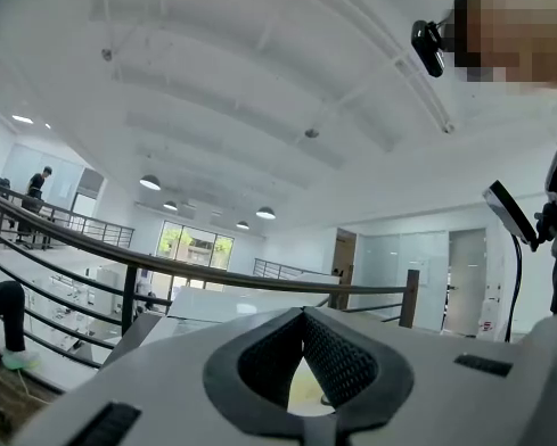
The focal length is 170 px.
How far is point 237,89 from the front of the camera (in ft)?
8.92

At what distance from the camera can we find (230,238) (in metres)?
7.57

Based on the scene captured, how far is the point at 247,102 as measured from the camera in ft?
9.87

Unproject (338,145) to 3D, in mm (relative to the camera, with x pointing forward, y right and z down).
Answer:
(3558, 1343, -1798)

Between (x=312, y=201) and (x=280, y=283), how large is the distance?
4.04 meters

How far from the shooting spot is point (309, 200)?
17.152 ft

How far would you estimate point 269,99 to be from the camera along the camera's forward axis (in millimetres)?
2843

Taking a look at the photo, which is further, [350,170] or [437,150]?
[350,170]

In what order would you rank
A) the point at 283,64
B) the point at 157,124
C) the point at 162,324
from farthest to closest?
the point at 157,124, the point at 283,64, the point at 162,324

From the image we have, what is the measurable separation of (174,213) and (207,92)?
5540 mm

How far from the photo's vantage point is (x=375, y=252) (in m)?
4.80

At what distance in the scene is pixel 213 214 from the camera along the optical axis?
7378 mm

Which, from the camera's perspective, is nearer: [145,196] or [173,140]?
[173,140]

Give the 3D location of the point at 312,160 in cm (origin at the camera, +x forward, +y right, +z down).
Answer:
(434.8, 88.3, -166.0)

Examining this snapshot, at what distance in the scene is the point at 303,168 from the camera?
15.696 feet

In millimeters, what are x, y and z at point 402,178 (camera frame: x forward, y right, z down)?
(2633, 2276, -846)

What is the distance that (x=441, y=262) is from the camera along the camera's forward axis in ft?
9.93

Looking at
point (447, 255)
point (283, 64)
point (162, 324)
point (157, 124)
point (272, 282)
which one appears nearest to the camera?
point (162, 324)

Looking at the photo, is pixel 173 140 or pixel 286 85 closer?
pixel 286 85

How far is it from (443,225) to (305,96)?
4.23 meters

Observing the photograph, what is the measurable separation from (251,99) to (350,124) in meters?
1.94

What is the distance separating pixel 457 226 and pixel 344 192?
9.527 ft

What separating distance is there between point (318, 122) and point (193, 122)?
2.96m
